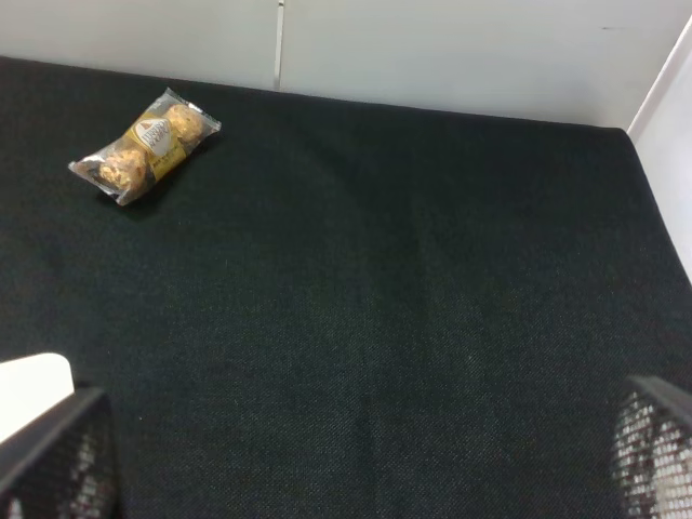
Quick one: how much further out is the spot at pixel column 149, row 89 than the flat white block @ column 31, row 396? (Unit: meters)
0.245 metres, approximately.
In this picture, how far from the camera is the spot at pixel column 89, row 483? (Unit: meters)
Its depth is about 0.102 metres.
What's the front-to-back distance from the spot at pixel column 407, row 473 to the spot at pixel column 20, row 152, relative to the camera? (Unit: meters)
I'd say 0.138 metres.
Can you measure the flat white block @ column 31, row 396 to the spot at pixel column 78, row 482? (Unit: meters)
About 0.318 metres apart.
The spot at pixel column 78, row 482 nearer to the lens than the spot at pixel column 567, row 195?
yep
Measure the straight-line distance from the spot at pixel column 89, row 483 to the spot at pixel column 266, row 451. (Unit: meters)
Somewhere around 0.310 metres.
